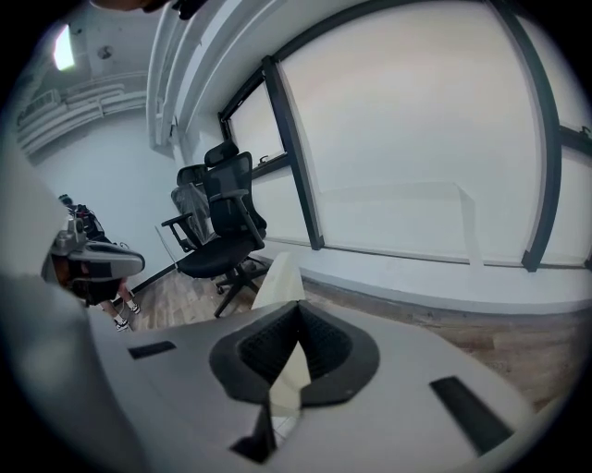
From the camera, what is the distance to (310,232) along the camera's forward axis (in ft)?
4.018

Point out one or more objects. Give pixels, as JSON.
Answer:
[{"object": "lid", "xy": [278, 282]}]

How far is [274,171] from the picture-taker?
1246 millimetres

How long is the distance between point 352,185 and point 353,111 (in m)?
0.483

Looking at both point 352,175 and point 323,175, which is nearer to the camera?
point 352,175

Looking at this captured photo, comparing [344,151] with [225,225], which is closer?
[344,151]

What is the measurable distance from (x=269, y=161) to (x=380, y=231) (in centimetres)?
111.7

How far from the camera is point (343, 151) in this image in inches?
32.65

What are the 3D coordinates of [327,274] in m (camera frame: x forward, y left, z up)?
(0.934, -0.216, -0.293)

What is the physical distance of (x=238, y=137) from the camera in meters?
1.357

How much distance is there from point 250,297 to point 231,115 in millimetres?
1931

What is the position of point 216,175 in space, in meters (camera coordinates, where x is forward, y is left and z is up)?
(1.026, 0.670, 0.486)

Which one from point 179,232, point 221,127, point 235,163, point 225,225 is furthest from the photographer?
point 179,232

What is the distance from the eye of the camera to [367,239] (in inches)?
39.53

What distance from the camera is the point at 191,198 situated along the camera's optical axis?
108.0 cm

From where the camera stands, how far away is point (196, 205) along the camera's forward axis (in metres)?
1.137

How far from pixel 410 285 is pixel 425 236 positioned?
34.3 cm

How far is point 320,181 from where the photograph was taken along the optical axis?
1045 millimetres
